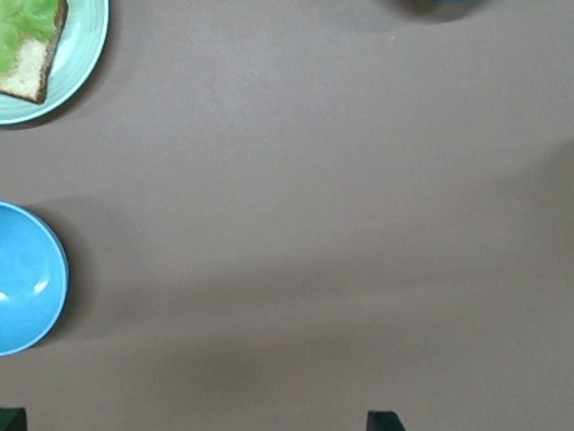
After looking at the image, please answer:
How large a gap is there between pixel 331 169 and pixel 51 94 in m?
0.26

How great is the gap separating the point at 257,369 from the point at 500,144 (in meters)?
0.30

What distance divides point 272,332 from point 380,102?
0.23 metres

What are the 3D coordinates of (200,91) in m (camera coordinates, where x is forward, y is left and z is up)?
(0.511, 0.078, 0.112)

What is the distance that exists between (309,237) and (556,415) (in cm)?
29.1

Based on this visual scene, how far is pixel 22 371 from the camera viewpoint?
52.4 centimetres

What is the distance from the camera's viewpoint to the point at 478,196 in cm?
54.0

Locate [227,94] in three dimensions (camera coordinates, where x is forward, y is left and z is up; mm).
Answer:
(513, 54, 109)

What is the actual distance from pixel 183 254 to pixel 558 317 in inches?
13.94

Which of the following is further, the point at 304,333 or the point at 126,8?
the point at 304,333

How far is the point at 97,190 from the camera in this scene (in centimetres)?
51.3

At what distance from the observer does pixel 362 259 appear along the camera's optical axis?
21.19 inches

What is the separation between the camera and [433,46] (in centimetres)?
52.3

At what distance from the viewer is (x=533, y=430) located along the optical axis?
567 mm

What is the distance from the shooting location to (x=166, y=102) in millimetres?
510

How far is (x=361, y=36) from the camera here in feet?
1.70

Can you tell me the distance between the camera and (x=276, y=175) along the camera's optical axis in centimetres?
52.4

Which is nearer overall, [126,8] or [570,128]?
[126,8]

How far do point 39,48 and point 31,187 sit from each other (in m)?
0.12

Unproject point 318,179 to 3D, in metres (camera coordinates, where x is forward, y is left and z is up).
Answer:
(0.527, -0.027, 0.032)

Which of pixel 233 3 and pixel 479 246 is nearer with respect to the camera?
pixel 233 3
